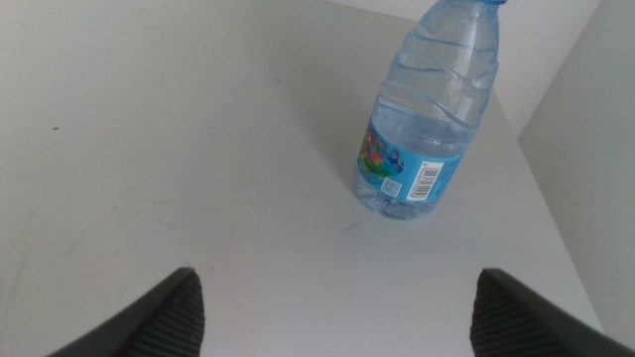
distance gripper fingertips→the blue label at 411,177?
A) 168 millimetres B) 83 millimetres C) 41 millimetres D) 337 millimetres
A
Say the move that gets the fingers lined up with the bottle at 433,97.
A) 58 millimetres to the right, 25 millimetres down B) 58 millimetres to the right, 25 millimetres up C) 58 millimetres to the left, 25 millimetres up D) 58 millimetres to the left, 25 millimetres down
B
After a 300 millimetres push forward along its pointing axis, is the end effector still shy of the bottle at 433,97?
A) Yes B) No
B
